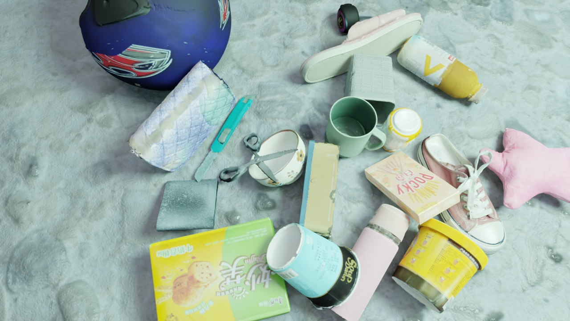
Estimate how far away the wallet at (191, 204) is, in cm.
72.8
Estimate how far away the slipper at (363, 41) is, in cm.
83.4
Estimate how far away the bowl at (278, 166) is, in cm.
74.9
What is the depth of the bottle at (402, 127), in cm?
76.0
